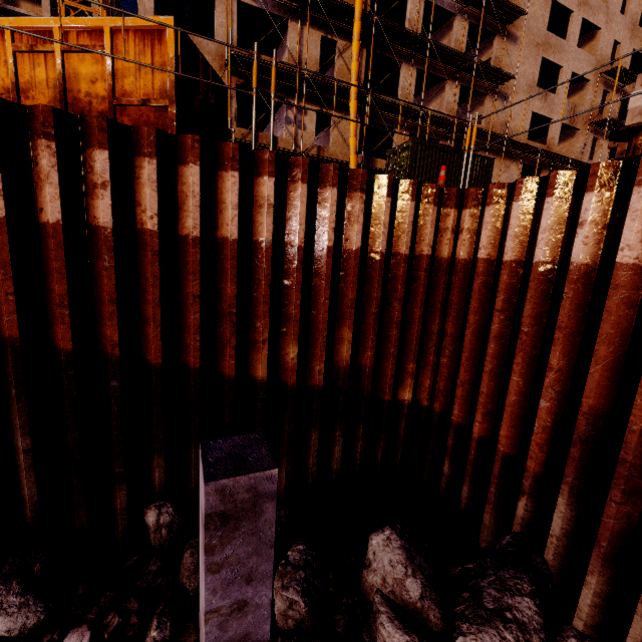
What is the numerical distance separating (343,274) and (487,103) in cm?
2805

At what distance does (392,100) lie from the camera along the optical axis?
1988 centimetres

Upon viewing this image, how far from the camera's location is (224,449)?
294cm

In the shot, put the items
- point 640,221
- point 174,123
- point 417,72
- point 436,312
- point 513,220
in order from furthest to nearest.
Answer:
point 417,72, point 436,312, point 513,220, point 174,123, point 640,221

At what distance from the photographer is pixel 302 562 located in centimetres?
392

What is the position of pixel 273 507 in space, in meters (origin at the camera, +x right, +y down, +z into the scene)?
(-0.42, 1.62, 2.80)

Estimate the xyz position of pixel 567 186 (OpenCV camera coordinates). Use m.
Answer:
(3.39, -1.86, 4.42)

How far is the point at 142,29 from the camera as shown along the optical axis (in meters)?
4.56

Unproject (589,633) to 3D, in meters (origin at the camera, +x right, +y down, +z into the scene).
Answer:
(3.53, 4.11, 4.22)

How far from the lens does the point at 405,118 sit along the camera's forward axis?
72.4ft

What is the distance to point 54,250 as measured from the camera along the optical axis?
377 cm

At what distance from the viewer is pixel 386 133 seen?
2464 centimetres

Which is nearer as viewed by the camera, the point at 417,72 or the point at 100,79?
the point at 100,79

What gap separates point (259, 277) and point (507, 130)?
27.6 meters

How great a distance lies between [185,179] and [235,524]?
4.00m

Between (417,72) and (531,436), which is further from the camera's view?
(417,72)

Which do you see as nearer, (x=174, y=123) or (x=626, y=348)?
(x=626, y=348)

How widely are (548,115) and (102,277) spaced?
3654 cm

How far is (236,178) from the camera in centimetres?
437

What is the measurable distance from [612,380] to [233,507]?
4621 millimetres

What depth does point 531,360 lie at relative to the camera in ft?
16.1

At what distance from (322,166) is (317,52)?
1980 cm

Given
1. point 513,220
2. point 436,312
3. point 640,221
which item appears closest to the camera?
point 640,221
